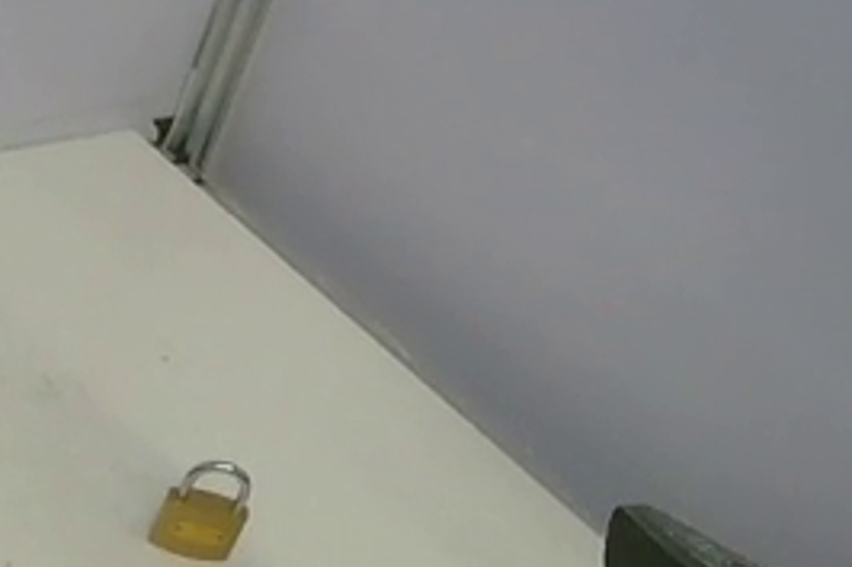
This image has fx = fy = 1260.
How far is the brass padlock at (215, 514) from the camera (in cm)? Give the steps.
Physical span ≈ 4.6 cm
Edge pixels: (171, 492), (242, 528)
Span in the image = sqrt((242 - 171)^2 + (528 - 492)^2) = 80 px
Depth = focal length * physical span / span in the image = 1260 * 4.6 / 80 = 72.5 cm
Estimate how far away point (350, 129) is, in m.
1.02
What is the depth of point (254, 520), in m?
0.77
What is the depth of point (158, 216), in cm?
98.4
